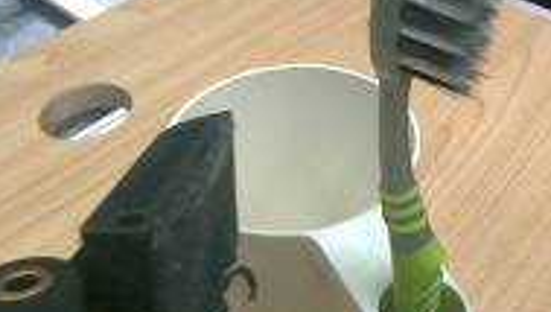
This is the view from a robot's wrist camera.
Estimate how far from the lens the spot at (x=310, y=71) is.
[A] 8.3 inches [B] 4.6 inches
A
Depth reading at the spot at (x=51, y=132)?
[A] 6.7 inches [B] 3.1 inches [C] 14.6 inches
C
distance from camera to the spot at (x=313, y=158)?
[A] 18.0 inches [B] 2.2 inches [C] 9.0 inches [D] 4.5 inches
C
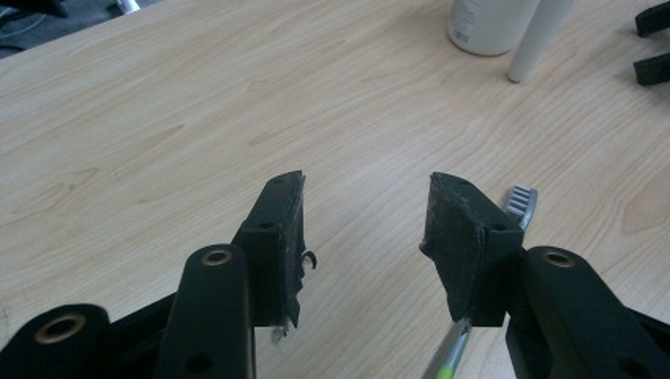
Estimate how far from the lens the spot at (x=471, y=352) is.
[A] 7.5 inches [B] 14.8 inches [C] 10.5 inches [D] 20.9 inches
A
Depth reading at the spot at (x=656, y=212)?
[A] 9.3 inches [B] 4.7 inches
A
distance from camera to the spot at (x=233, y=297)?
[A] 4.7 inches [B] 1.2 inches [C] 0.6 inches [D] 2.4 inches
D
